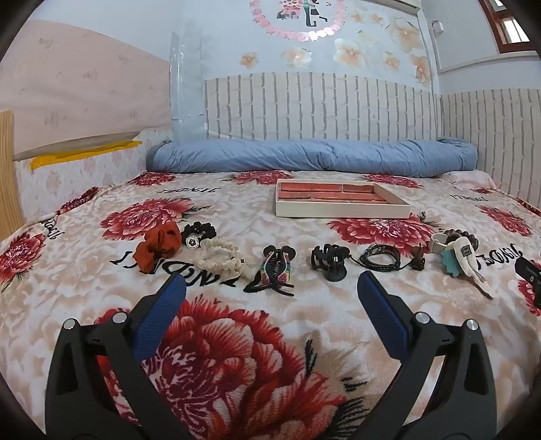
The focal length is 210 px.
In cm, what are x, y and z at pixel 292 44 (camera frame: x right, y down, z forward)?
(15.2, -119.7, 109.1)

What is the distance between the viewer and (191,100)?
4.192ft

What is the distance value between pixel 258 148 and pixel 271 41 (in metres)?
0.899

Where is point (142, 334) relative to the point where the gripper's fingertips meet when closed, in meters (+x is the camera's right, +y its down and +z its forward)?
(-0.049, 0.011, -0.071)

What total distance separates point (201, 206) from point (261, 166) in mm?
527

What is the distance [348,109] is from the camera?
124.1 centimetres

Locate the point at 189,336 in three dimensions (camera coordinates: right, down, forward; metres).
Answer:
(-0.078, 0.116, 0.166)

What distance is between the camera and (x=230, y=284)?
0.812 ft

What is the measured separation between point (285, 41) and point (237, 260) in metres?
1.527

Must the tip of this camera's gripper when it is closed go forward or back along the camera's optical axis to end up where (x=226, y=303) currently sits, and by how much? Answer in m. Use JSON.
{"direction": "forward", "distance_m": 0.089}

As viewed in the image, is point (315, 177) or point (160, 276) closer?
point (160, 276)

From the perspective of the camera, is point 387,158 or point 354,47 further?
point 354,47

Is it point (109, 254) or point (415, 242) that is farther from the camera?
point (415, 242)

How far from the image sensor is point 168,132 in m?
1.236

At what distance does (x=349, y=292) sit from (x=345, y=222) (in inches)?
8.58

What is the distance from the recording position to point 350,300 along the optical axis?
218 mm

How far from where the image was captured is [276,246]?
344mm

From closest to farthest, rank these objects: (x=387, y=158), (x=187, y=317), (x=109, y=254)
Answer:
(x=187, y=317)
(x=109, y=254)
(x=387, y=158)

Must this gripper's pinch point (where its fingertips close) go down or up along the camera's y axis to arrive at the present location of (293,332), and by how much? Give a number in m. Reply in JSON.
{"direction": "down", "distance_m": 0.078}

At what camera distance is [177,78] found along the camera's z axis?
118.5 centimetres

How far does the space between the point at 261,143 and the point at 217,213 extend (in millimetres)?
667

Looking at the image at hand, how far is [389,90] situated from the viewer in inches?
44.95

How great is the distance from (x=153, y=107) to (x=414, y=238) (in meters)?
1.417

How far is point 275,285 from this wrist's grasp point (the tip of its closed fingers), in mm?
129

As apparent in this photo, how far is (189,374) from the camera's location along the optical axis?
0.414 ft

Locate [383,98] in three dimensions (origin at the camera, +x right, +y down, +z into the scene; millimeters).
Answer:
(817, -843, 1172)

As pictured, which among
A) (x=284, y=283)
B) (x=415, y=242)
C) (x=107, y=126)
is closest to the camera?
(x=284, y=283)
